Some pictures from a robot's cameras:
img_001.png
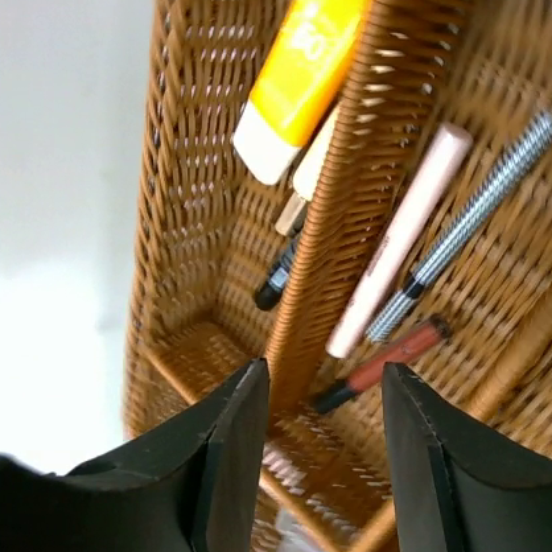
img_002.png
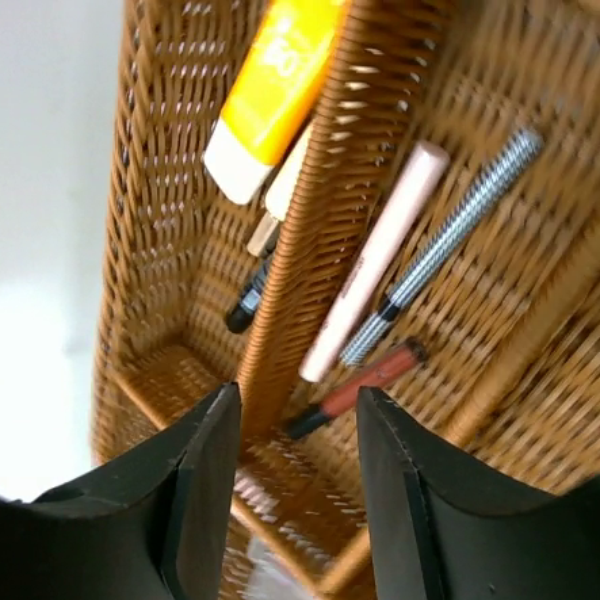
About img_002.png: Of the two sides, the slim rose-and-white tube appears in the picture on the right.
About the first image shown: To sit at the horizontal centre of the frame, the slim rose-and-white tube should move left.
